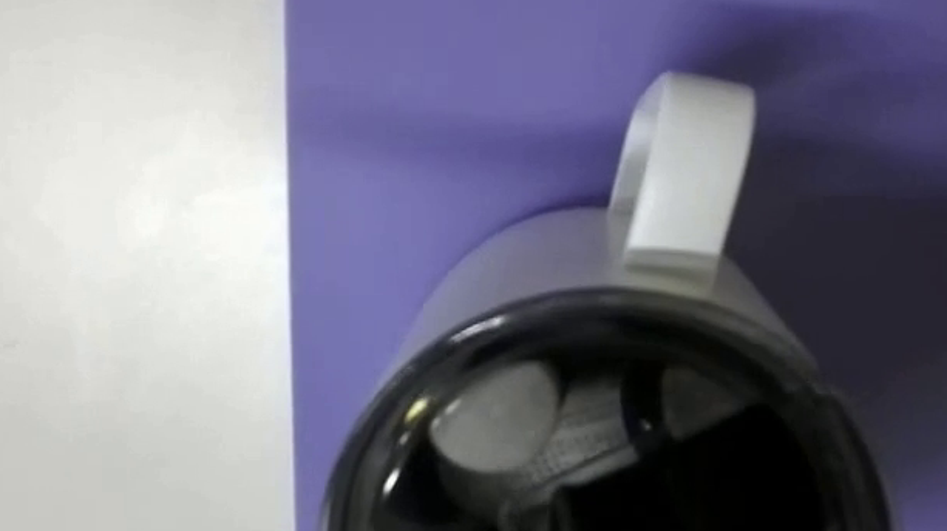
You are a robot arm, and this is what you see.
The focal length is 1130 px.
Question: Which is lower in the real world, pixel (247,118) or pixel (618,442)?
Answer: pixel (247,118)

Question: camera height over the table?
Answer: 256 mm

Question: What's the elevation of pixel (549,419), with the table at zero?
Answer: 90 mm

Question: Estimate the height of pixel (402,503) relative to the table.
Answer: 95 mm

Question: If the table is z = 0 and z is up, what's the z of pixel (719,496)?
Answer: 96 mm

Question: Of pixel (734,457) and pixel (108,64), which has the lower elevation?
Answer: pixel (108,64)

